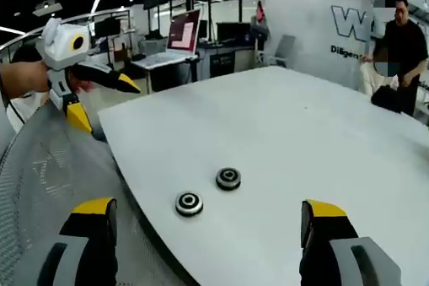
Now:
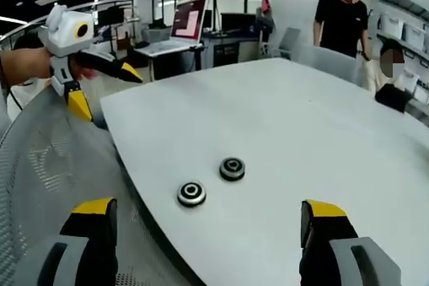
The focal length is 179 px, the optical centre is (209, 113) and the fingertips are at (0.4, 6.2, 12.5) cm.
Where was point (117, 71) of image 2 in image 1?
[114, 82]
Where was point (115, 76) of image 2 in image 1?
[113, 87]
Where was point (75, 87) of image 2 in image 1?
[73, 100]
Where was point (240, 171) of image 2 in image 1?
[236, 181]
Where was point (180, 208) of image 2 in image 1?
[179, 218]
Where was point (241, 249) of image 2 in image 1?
[238, 256]
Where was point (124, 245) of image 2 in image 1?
[125, 253]
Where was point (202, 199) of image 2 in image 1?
[199, 208]
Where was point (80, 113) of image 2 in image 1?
[79, 125]
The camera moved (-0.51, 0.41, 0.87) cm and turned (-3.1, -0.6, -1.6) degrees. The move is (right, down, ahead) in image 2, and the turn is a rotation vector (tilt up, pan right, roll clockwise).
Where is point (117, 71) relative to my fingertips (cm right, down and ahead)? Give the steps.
In image 1: (114, 82)
Lens distortion: too large to triangulate
Depth by eye ≈ 25.8 cm
Right of the camera ≈ -15.0 cm
Down from the camera ≈ -6.8 cm
Offset = (right, down, depth) − fingertips = (-15.0, -6.8, 25.8) − (0.4, 6.2, 12.5) = (-15.4, -13.0, 13.3) cm
Between the fingers? no
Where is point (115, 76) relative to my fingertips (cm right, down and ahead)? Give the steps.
In image 1: (113, 87)
Lens distortion: too large to triangulate
Depth by eye ≈ 26.1 cm
Right of the camera ≈ -15.5 cm
Down from the camera ≈ -6.1 cm
Offset = (right, down, depth) − fingertips = (-15.5, -6.1, 26.1) − (0.4, 6.2, 12.5) = (-15.9, -12.3, 13.6) cm
Between the fingers? no
